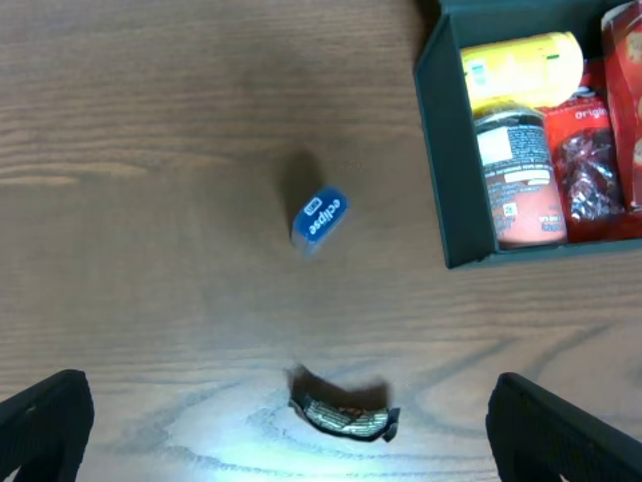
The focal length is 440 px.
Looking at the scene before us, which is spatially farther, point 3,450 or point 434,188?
point 434,188

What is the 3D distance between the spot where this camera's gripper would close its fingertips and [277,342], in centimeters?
25.8

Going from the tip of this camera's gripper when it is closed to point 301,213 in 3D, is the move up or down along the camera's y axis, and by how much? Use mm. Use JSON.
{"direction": "up", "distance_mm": 52}

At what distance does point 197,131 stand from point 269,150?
2.59 inches

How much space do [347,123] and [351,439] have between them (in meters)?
0.255

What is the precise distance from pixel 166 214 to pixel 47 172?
11.2 cm

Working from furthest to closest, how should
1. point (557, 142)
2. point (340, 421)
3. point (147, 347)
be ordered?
point (557, 142), point (147, 347), point (340, 421)

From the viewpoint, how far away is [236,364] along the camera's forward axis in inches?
13.44

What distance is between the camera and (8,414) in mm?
68

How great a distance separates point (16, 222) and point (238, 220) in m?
0.189

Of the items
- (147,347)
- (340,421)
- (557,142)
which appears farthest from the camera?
(557,142)

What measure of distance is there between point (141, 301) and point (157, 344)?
37mm

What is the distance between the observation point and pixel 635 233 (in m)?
0.343

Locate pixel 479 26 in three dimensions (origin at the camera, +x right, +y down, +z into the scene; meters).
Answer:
(0.121, -0.165, 0.342)

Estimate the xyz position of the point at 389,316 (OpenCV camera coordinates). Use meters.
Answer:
(0.055, 0.061, 0.358)

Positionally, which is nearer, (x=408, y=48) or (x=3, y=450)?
(x=3, y=450)

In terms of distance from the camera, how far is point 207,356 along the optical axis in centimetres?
34.1

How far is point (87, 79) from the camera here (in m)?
0.373

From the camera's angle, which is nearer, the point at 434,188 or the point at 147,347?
the point at 147,347

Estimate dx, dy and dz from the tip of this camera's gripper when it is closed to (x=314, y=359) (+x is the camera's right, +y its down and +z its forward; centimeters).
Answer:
(0.3, 6.1, 25.2)

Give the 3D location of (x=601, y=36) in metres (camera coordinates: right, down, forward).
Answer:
(0.227, -0.166, 0.371)

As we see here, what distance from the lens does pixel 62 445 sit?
0.082 meters

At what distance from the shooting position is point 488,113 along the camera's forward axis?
12.98 inches

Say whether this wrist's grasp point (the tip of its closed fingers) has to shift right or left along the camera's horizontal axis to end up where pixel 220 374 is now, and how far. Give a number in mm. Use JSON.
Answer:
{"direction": "left", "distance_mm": 72}

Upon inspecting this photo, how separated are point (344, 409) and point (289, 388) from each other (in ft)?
0.149

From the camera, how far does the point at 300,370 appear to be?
34.5 cm

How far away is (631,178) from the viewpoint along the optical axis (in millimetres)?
323
